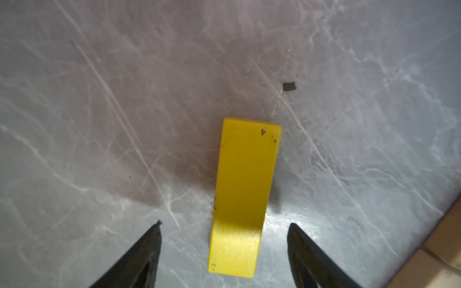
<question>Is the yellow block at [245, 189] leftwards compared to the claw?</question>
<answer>no</answer>
